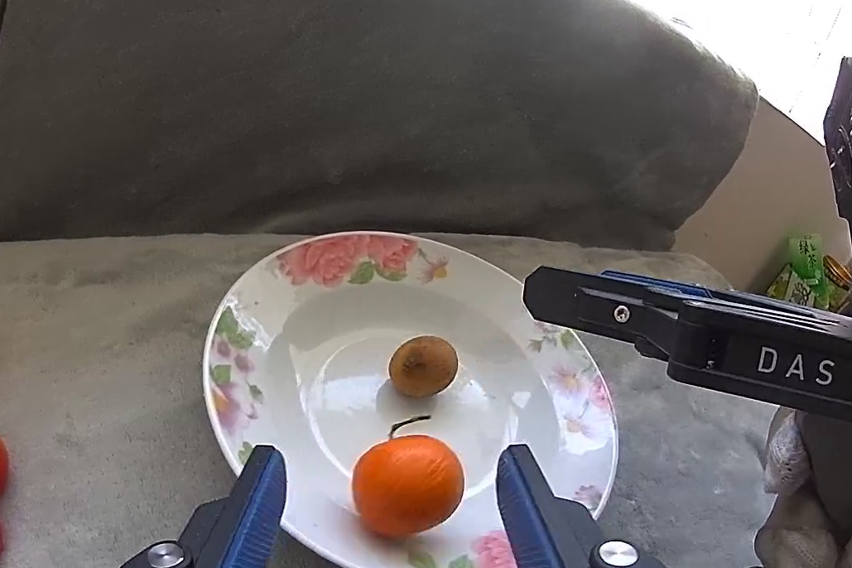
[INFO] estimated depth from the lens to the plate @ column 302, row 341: 224 mm
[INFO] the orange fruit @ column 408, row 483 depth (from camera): 161 mm
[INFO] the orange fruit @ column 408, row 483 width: 39 mm
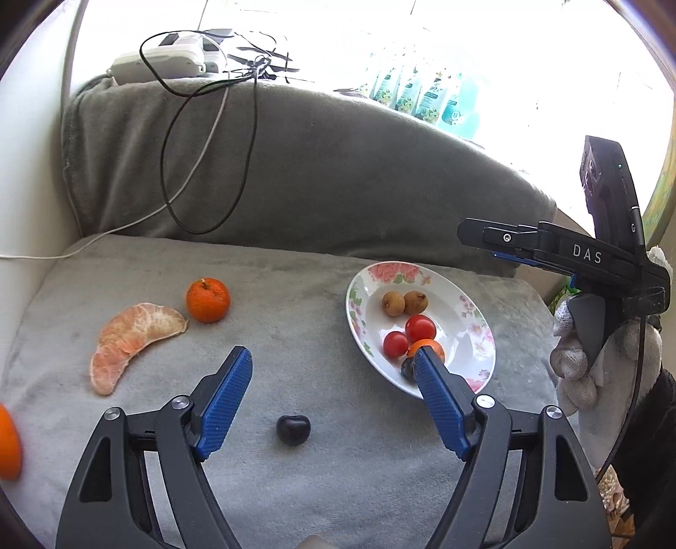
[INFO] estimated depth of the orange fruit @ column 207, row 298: 205 mm
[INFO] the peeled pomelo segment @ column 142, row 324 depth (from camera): 173 mm
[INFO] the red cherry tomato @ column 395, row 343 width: 24 mm
